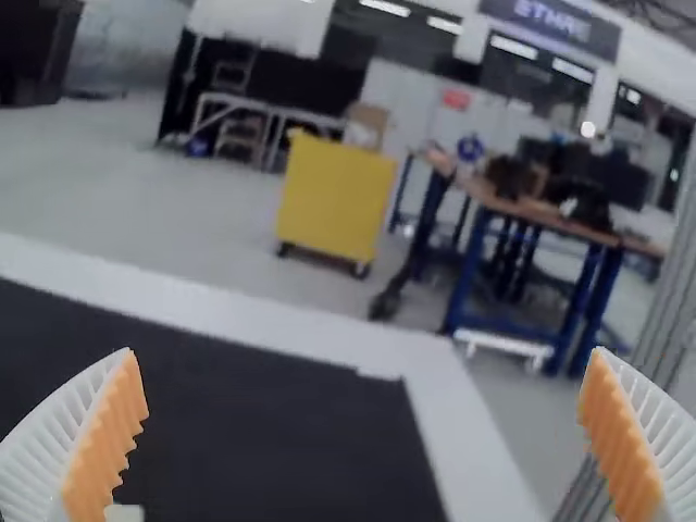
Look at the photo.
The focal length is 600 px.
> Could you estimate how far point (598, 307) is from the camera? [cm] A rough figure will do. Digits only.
356
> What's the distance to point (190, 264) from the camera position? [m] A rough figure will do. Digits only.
3.71
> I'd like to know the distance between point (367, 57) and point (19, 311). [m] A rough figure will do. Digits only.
5.80
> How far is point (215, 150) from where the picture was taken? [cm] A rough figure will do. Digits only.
628
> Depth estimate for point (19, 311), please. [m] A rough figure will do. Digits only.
0.80
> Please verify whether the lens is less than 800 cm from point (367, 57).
Yes.
